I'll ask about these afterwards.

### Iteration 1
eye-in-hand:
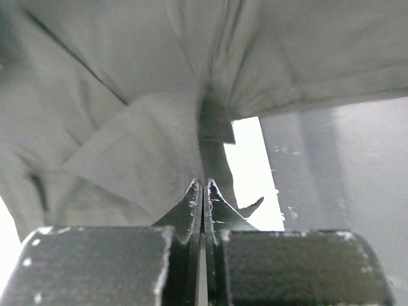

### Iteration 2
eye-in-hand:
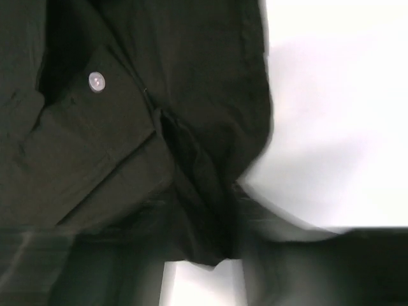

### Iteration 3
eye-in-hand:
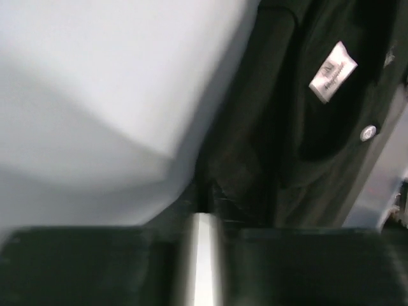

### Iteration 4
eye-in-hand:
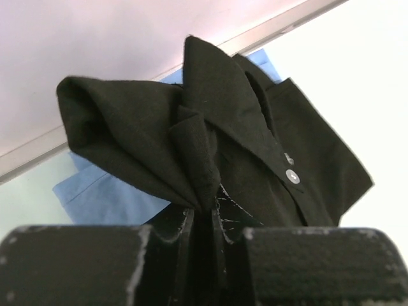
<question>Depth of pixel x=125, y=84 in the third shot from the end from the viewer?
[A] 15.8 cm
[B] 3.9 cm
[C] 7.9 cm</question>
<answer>A</answer>
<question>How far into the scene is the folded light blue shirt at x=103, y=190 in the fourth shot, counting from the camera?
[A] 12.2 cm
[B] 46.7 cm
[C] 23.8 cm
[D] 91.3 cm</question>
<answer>C</answer>
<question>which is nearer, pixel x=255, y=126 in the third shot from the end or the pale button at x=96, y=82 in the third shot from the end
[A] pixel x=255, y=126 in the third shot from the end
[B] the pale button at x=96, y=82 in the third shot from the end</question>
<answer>A</answer>
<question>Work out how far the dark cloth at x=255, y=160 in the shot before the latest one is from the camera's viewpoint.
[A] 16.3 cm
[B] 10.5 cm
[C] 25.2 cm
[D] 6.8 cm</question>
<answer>A</answer>
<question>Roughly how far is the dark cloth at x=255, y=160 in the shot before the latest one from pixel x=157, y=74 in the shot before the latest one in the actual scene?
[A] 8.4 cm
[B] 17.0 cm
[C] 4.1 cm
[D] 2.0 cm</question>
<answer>A</answer>
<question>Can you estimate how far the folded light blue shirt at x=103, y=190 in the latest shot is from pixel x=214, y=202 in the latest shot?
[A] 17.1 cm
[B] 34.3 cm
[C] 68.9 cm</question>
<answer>A</answer>
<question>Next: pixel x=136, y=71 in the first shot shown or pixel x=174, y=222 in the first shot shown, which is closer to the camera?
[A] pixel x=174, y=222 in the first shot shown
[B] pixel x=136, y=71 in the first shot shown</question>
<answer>A</answer>
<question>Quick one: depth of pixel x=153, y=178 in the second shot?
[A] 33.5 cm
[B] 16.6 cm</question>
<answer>B</answer>
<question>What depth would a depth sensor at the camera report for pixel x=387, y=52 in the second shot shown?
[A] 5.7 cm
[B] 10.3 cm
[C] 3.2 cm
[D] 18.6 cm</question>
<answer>B</answer>
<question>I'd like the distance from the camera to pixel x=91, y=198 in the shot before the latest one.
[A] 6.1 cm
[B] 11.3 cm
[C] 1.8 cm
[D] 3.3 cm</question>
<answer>B</answer>
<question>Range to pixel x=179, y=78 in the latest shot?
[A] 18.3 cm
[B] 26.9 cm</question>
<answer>B</answer>
